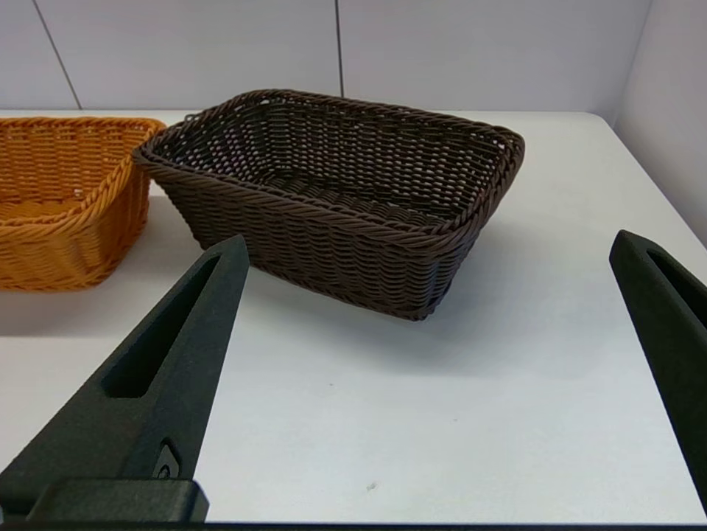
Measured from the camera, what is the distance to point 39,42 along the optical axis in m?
0.67

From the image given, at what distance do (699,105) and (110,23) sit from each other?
0.76m

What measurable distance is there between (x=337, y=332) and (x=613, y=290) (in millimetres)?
239

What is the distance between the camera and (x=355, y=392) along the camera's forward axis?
30.9 centimetres

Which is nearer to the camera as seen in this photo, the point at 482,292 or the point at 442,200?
the point at 482,292

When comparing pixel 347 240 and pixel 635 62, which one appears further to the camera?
pixel 635 62

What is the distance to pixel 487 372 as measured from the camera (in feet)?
1.07

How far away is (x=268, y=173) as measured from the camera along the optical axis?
535 millimetres

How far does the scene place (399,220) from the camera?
1.543 feet

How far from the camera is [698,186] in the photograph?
19.88 inches

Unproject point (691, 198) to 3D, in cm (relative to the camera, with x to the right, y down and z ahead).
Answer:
(37.5, -7.5, 51.6)

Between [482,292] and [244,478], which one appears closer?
[244,478]

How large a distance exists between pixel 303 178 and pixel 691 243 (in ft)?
1.32

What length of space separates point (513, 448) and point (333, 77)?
0.57 m

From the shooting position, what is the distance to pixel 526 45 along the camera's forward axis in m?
0.65

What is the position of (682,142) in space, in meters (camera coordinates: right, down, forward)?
(0.379, -0.142, 0.535)

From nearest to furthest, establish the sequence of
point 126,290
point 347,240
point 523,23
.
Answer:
point 347,240 < point 126,290 < point 523,23

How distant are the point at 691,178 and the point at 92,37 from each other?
0.80 m

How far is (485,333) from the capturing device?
14.00 inches

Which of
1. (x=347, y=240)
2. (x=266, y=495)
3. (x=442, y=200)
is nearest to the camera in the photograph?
(x=266, y=495)

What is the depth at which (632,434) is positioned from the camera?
285 mm

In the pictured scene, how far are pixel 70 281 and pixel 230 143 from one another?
0.670ft

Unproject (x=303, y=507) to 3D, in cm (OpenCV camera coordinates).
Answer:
(-2.7, 12.9, 24.5)
